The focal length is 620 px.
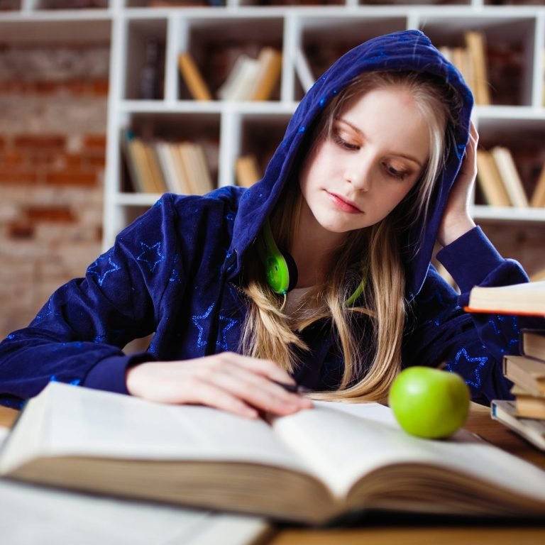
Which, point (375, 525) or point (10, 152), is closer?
point (375, 525)

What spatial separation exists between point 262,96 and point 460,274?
1.81 m

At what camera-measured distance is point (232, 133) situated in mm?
2678

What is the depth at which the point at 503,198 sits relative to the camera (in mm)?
2562

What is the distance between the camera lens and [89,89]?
10.6 ft

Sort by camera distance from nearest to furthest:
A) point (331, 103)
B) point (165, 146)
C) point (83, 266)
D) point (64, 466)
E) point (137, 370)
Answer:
1. point (64, 466)
2. point (137, 370)
3. point (331, 103)
4. point (165, 146)
5. point (83, 266)

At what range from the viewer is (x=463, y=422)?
645 millimetres

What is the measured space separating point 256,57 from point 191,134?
0.50 metres

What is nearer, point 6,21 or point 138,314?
point 138,314

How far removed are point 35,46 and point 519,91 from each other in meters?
2.46

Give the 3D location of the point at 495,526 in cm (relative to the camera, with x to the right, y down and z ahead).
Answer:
(17, 19, 47)

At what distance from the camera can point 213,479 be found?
451mm

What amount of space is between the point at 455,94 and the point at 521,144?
2026mm

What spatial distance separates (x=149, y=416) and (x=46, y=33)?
302cm

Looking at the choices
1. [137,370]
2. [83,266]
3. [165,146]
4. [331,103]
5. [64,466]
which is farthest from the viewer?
[83,266]

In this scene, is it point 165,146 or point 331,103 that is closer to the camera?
point 331,103

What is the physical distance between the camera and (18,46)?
327 centimetres

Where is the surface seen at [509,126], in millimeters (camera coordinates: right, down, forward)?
(1019, -628, 2664)

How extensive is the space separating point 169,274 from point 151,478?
26.3 inches

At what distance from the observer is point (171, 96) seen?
8.93 ft

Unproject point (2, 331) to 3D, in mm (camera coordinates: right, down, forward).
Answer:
(-1421, 312, 3254)

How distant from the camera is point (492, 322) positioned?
108 centimetres

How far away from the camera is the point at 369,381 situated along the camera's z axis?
1.09 metres
